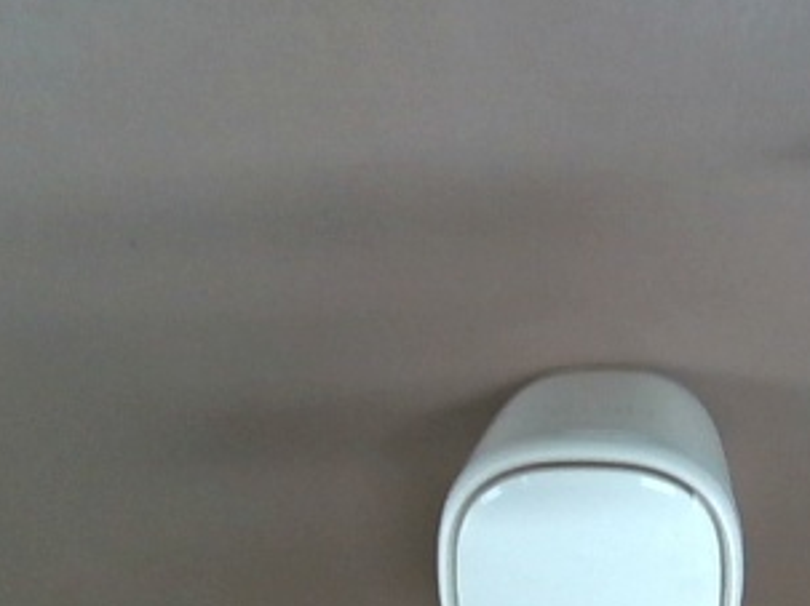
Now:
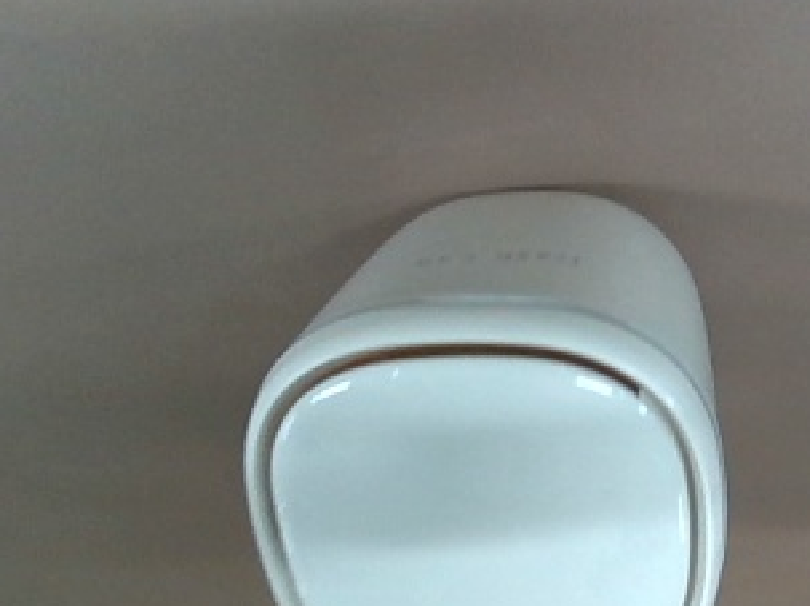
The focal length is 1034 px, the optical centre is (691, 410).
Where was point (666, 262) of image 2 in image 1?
[700, 419]
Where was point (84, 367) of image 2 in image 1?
[276, 480]
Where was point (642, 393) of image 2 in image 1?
[696, 495]
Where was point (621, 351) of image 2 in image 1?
[683, 468]
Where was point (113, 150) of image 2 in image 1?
[327, 332]
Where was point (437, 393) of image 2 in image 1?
[568, 490]
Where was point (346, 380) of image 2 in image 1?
[509, 481]
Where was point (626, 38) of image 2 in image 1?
[679, 273]
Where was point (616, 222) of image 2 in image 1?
[667, 391]
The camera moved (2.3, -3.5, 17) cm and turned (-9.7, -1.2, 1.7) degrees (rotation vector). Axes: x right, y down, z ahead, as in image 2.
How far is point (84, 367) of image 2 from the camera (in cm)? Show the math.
In image 1: (276, 480)
Lens distortion: small
Without the rotation = (276, 480) rotated by (9.7, 1.2, -1.7) degrees = (300, 317)
Disparity in x = 300 - 84 = 216 px
Pixels from centre = 300 - 691 = -391 px
Depth = (focal length × move right - pixels from centre × move ahead) / disparity = (1034 × 2.3 - (-391) × 17) / 216 = (2378.2 - (-6647)) / 216 = 9025.2 / 216 = 41.8 cm
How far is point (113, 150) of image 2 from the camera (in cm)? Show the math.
In image 1: (327, 332)
Lens distortion: small
Without the rotation = (327, 332) rotated by (9.7, 1.2, -1.7) degrees = (337, 164)
Disparity in x = 337 - 113 = 224 px
Pixels from centre = 337 - 691 = -354 px
Depth = (focal length × move right - pixels from centre × move ahead) / disparity = (1034 × 2.3 - (-354) × 17) / 224 = (2378.2 - (-6018)) / 224 = 8396.2 / 224 = 37.5 cm
